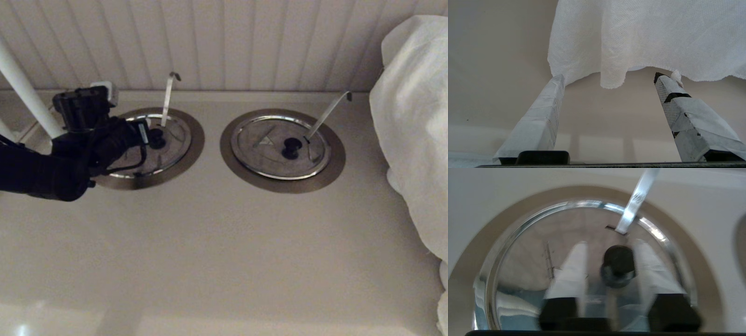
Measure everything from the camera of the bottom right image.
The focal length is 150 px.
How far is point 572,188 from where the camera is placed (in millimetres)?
247

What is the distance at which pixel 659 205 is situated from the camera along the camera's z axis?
252 millimetres

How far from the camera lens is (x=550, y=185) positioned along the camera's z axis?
0.25 metres
